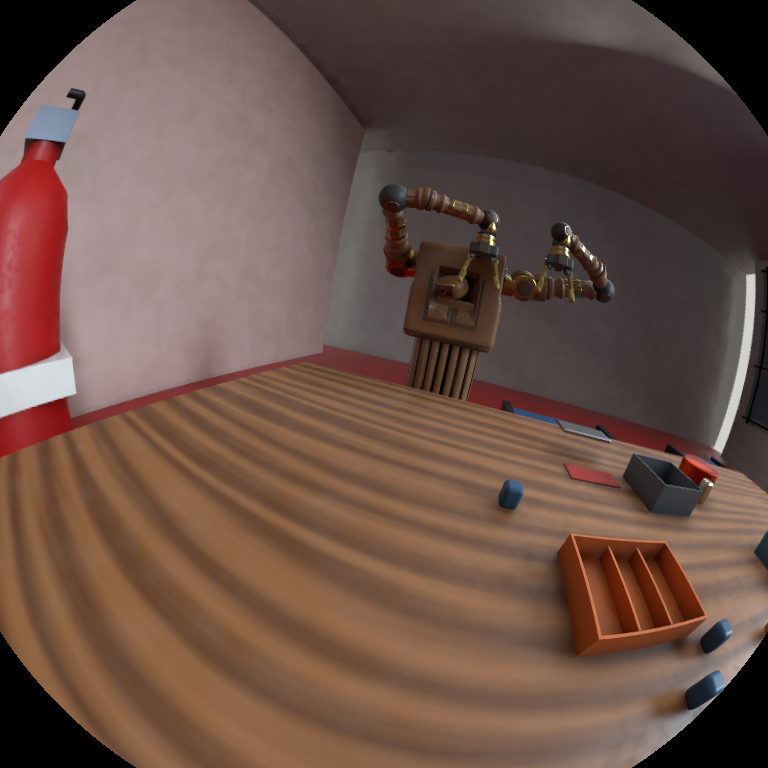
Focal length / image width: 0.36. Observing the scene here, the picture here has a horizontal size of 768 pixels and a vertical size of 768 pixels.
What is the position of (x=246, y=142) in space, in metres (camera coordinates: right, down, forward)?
(-1.587, -2.788, 2.020)

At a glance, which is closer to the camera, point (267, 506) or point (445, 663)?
point (445, 663)

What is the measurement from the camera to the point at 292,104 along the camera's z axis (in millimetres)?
2229

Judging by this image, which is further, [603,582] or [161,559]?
[603,582]

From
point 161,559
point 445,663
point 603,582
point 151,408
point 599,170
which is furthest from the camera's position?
point 599,170

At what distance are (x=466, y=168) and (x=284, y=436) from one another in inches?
254.12

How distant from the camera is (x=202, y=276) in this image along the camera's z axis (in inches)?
91.50

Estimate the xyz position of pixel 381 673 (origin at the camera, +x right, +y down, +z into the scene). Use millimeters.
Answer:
(-1, 167, 95)

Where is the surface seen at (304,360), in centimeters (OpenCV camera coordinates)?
(-131.9, -39.0, 443.1)

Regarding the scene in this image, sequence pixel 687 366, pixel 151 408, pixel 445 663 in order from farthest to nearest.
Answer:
pixel 687 366
pixel 151 408
pixel 445 663

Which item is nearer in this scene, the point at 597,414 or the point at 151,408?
the point at 151,408

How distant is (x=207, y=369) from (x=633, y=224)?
8.145m

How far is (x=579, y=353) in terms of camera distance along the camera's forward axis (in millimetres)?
4554

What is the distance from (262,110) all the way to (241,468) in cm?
402.2

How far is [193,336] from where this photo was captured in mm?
2444

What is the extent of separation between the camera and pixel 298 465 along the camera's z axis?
297 mm

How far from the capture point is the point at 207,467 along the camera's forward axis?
0.247 metres

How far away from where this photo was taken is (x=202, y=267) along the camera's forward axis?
7.490 feet

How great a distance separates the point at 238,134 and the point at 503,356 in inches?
220.88

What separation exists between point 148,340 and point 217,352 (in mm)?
966

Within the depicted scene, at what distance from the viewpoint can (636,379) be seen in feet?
13.668

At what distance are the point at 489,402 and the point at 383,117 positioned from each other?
563.0 cm

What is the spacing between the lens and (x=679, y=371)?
3.677 metres
